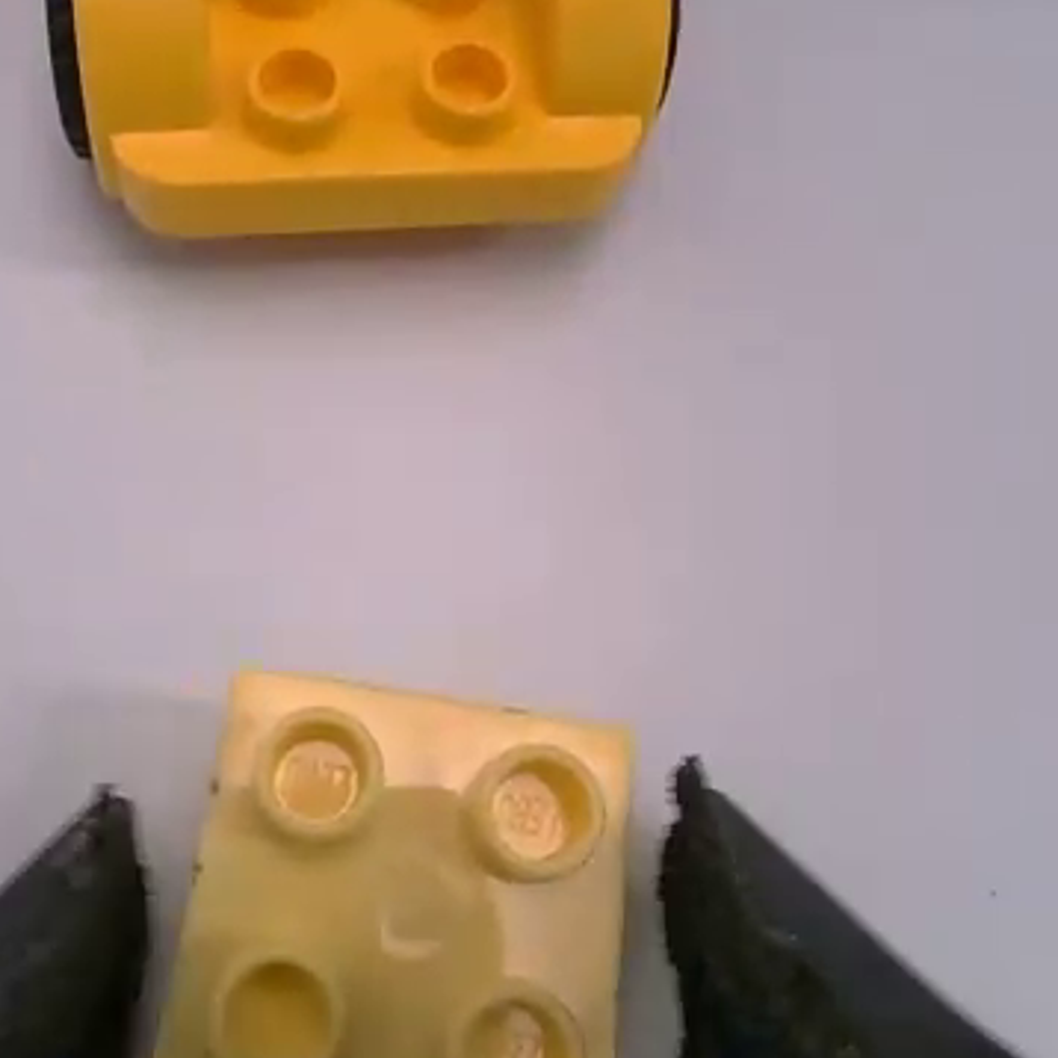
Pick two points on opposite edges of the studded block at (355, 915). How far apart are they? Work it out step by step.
True size ≈ 3.1 cm
Endpoints: (188, 906), (622, 930)
Size in pixels = √((622 − 188)² + (930 − 906)²) = 435 px
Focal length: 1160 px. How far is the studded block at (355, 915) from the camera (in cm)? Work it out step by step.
Distance from the camera = focal length × true size ÷ size in pixels = 1160 × 3.1 ÷ 435 = 8.3 cm
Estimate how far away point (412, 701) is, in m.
0.088
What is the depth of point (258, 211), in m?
0.112
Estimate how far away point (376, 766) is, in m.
0.085
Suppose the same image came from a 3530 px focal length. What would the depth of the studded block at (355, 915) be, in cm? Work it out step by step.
Distance from the camera = focal length × true size ÷ size in pixels = 3530 × 3.1 ÷ 435 = 25.2 cm
